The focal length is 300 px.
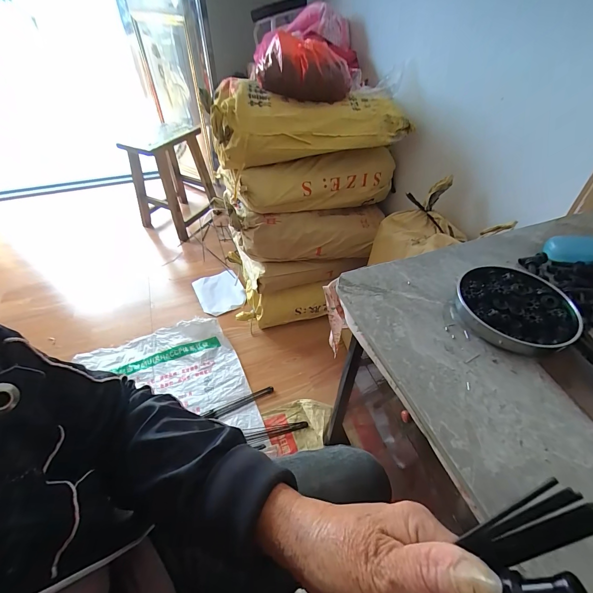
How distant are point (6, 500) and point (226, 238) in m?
1.92

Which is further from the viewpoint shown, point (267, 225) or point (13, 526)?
point (267, 225)

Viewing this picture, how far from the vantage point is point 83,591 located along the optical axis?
0.604ft

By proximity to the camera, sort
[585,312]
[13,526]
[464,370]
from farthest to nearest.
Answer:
[585,312] → [464,370] → [13,526]

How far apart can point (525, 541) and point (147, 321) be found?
1.58m

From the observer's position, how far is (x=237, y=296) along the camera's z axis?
5.026ft

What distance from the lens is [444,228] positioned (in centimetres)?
94.7

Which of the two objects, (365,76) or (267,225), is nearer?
(267,225)

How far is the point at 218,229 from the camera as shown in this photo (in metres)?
2.07

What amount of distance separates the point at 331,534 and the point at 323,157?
3.623 ft

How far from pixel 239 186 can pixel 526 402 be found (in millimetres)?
923

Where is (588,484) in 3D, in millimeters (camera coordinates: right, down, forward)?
(264, 170, 272)

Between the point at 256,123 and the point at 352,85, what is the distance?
0.42 m

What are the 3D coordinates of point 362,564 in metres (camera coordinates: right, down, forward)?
(0.035, 0.143, 0.161)

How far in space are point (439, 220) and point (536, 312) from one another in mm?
633

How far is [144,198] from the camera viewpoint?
2048mm

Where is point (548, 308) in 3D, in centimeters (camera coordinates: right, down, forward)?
(33.0, 1.6, 39.4)

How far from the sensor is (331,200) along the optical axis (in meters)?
1.16

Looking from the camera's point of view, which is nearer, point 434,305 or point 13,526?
point 13,526

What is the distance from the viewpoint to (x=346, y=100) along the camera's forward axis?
1111 millimetres

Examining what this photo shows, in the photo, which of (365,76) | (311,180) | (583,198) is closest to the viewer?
(583,198)

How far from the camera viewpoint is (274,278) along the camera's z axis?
3.964 ft

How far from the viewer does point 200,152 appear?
205.3 centimetres
